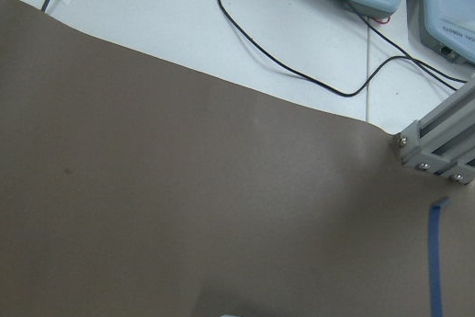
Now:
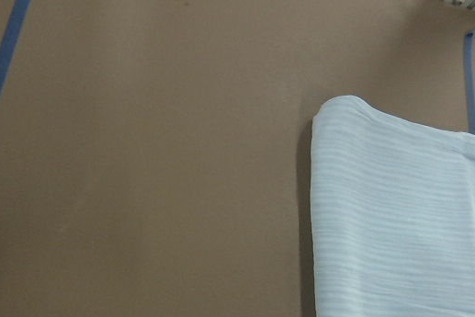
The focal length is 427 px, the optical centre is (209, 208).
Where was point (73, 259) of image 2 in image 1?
out of view
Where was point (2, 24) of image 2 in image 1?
out of view
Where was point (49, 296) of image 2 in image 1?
out of view
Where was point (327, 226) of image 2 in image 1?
out of view
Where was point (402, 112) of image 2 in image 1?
out of view
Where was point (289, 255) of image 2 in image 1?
out of view
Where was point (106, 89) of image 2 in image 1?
out of view
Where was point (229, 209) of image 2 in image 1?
out of view
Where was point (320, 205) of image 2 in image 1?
out of view
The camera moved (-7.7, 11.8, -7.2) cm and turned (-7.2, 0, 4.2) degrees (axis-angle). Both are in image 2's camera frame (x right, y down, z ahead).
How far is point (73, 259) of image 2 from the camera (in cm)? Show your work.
Same point in image 1: out of view, so can't triangulate
Depth ≈ 26.6 cm
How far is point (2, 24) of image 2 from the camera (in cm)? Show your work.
Same point in image 1: out of view, so can't triangulate
Depth ≈ 30.1 cm
